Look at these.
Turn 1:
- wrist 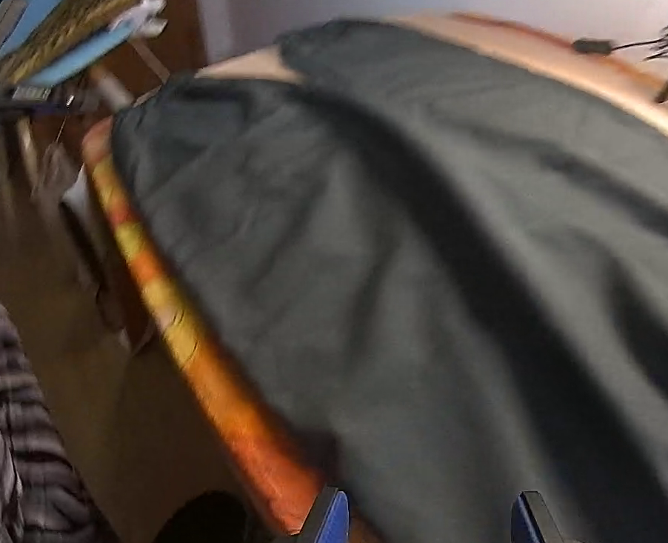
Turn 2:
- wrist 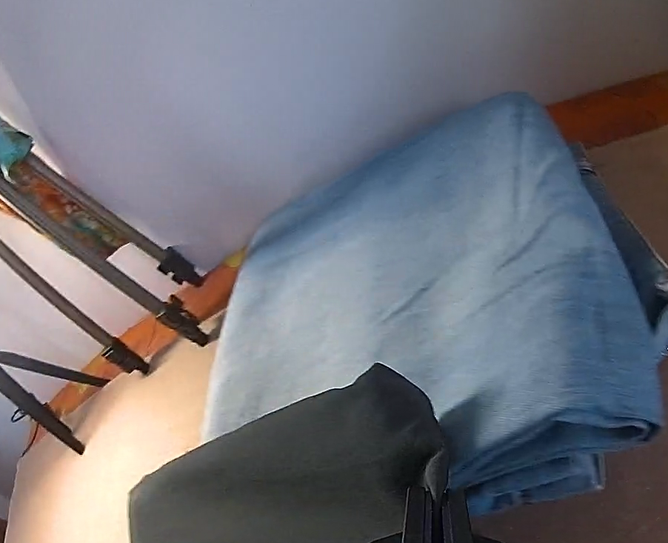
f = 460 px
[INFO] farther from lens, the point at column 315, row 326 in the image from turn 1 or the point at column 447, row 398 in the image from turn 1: The point at column 315, row 326 in the image from turn 1.
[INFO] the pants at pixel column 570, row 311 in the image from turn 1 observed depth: 16.4cm.
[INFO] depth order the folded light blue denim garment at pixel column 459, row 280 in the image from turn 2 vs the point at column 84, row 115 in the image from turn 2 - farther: The point at column 84, row 115 in the image from turn 2.
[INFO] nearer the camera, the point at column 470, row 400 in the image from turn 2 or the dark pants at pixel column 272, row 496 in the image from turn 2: The point at column 470, row 400 in the image from turn 2.
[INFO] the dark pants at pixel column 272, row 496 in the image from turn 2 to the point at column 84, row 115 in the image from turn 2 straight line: 35.5cm.
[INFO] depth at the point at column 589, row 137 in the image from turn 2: 25.6cm.
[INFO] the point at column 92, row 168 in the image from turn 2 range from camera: 37.6cm.
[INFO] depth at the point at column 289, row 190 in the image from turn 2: 39.0cm.
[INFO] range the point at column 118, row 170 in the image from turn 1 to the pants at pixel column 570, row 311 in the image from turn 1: 33.9cm.
